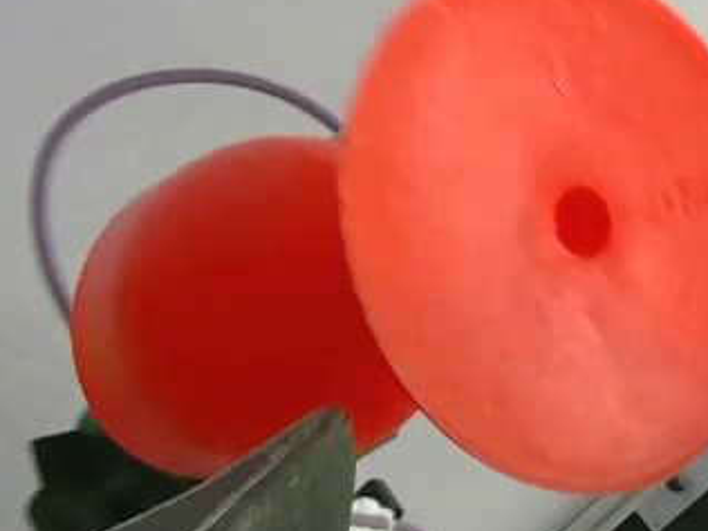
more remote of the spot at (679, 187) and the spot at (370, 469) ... the spot at (370, 469)
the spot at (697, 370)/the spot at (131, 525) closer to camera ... the spot at (131, 525)
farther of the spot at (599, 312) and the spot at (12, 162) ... the spot at (12, 162)
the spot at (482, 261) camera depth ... 13 cm
